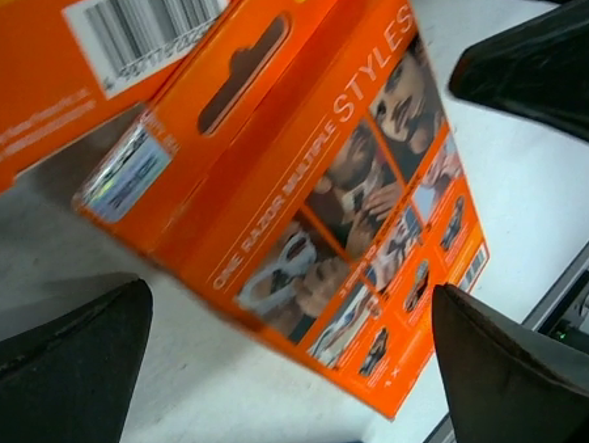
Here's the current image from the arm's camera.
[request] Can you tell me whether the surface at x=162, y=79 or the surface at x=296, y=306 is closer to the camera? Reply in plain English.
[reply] Of the surface at x=296, y=306 and the surface at x=162, y=79, the one nearer the lens is the surface at x=162, y=79.
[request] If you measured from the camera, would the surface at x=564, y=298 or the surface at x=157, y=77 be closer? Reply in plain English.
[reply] Of the surface at x=157, y=77 and the surface at x=564, y=298, the one nearer the lens is the surface at x=157, y=77.
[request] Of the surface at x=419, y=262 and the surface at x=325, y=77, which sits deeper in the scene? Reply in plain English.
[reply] Between the surface at x=419, y=262 and the surface at x=325, y=77, the more distant from the lens is the surface at x=419, y=262.
